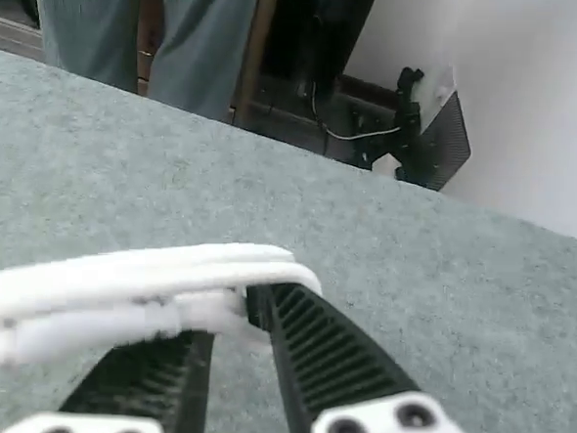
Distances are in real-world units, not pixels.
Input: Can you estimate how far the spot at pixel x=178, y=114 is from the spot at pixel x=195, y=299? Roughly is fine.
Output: About 13in.
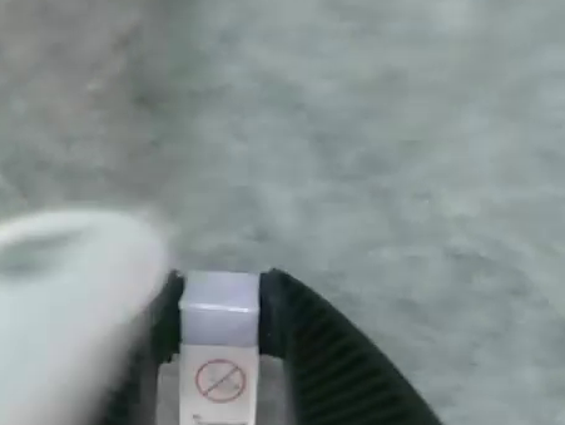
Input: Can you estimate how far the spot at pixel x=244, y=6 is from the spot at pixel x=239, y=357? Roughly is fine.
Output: About 3in.
